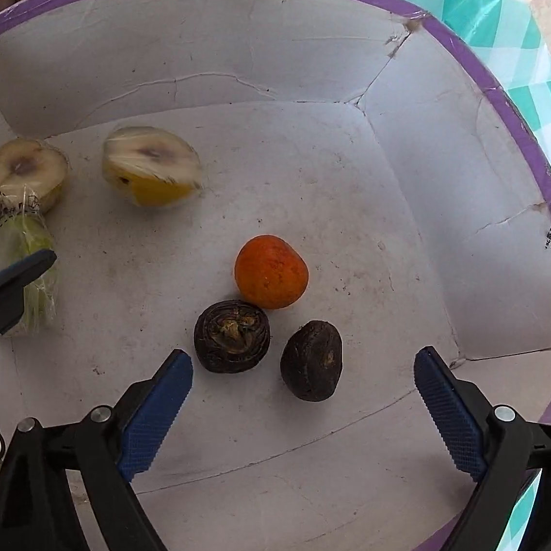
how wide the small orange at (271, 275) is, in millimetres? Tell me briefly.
I'd estimate 37 millimeters.
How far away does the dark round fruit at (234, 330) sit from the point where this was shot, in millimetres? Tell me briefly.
Its depth is about 136 millimeters.
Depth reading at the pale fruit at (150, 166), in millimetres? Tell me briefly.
It's roughly 127 millimeters from the lens.
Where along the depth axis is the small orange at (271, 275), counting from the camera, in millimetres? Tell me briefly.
Roughly 140 millimeters from the viewpoint.
